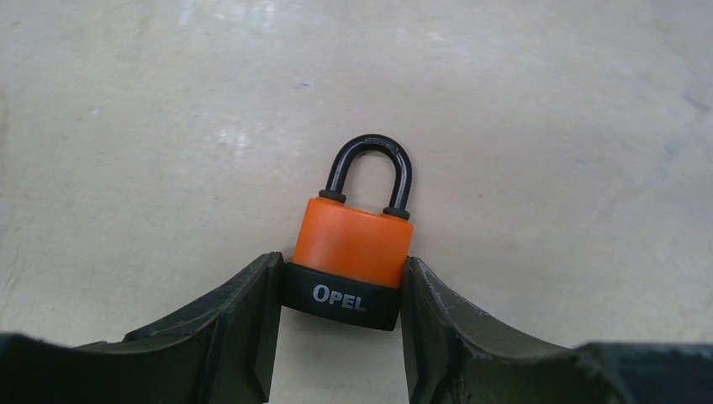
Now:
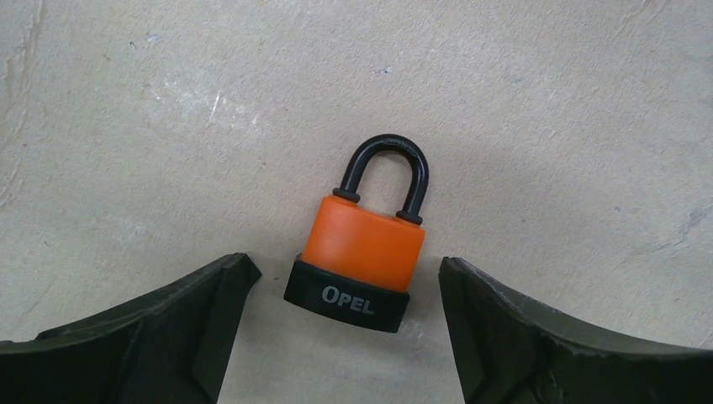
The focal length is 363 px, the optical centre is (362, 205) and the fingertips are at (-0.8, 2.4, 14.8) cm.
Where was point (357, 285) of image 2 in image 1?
[347, 282]
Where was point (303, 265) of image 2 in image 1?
[294, 266]
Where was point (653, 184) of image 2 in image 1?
[612, 126]
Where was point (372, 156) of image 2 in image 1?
[354, 157]
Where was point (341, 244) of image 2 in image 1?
[329, 243]
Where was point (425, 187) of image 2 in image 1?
[409, 181]
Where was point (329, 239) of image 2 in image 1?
[317, 239]
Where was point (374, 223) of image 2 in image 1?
[361, 220]
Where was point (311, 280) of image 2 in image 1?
[302, 280]
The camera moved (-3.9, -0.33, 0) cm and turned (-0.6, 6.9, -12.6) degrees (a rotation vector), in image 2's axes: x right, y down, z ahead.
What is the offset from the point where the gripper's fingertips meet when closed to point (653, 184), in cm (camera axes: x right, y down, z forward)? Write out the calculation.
Match in image 1: (612, 126)
Lens distortion: small
Without the rotation = (612, 126) rotated by (0.6, -6.9, 12.6) degrees = (563, 176)
Shift in x = 563 - 653 = -90 px
Pixels from centre = 563 - 362 = 201 px
Depth = (focal length * move right - pixels from centre * move ahead) / shift = (363 * (-3.9) - 201 * 0) / (-90) = (-1415.7 - 0) / (-90) = -1415.7 / (-90) = 15.7 cm
Right of the camera ≈ 12.8 cm
Down from the camera ≈ -0.9 cm
From the fingertips = (right, down, depth) - fingertips = (12.8, -0.9, 15.7) - (-0.8, 2.4, 14.8) = (13.6, -3.3, 0.9) cm
Between the fingers? no
